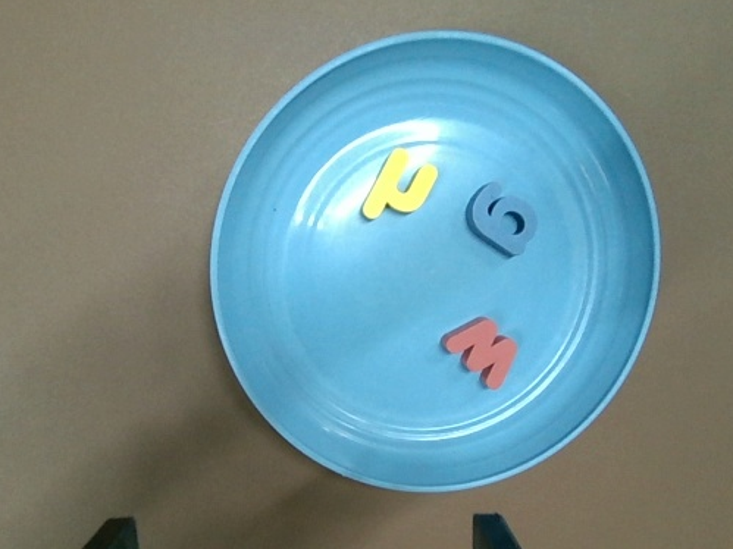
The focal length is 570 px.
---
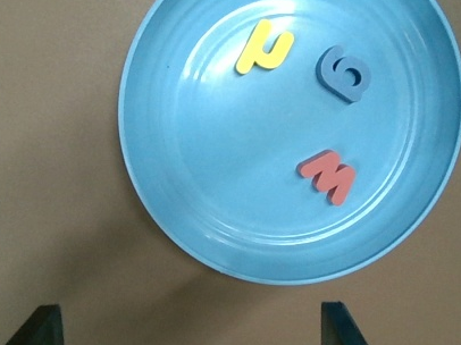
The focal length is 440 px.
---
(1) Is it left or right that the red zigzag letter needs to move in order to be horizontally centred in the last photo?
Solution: left
